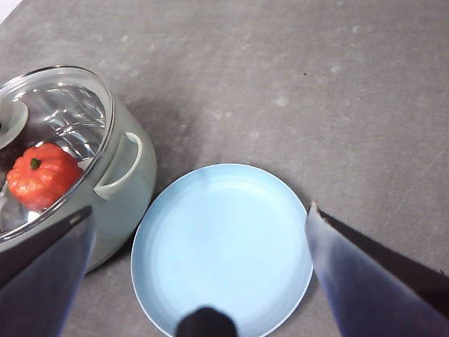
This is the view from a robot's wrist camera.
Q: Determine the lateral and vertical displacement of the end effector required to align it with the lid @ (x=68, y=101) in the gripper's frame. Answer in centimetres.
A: Left by 17.6 cm, down by 4.6 cm.
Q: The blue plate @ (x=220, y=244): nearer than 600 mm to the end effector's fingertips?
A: Yep.
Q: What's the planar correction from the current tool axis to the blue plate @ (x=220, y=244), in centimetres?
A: Right by 2.3 cm, down by 17.8 cm.
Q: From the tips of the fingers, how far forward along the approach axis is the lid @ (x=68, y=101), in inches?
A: Approximately 14.0 in.
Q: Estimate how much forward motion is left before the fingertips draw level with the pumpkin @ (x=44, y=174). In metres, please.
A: Approximately 0.254 m.
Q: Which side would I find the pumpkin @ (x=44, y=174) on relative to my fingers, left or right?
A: Left.
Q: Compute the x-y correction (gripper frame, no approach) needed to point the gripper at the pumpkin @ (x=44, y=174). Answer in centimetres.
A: Left by 17.7 cm, down by 10.6 cm.
